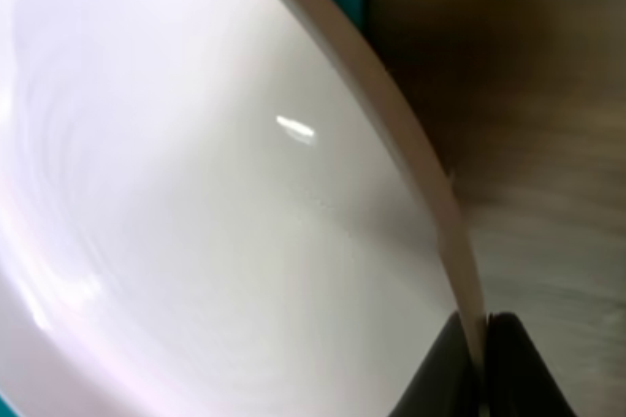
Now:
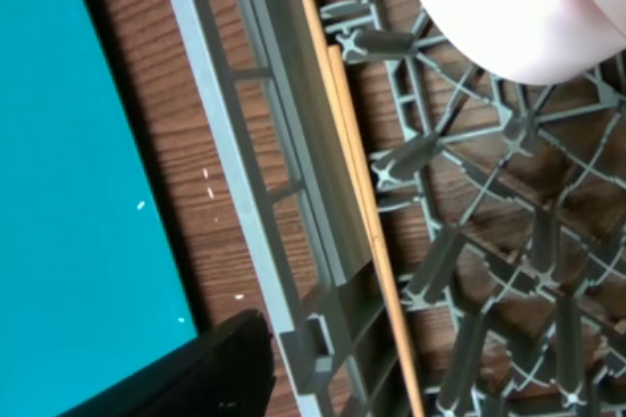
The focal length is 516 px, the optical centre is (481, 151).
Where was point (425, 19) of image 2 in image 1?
out of view
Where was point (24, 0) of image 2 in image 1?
out of view
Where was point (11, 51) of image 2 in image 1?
out of view
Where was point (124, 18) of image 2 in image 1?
out of view
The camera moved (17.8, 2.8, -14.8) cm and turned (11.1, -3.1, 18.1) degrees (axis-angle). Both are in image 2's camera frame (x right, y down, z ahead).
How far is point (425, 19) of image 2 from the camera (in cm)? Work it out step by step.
Same point in image 1: out of view, so can't triangulate
Depth ≈ 26.4 cm
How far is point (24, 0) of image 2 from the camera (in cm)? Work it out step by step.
Same point in image 1: out of view, so can't triangulate
Depth ≈ 30.9 cm
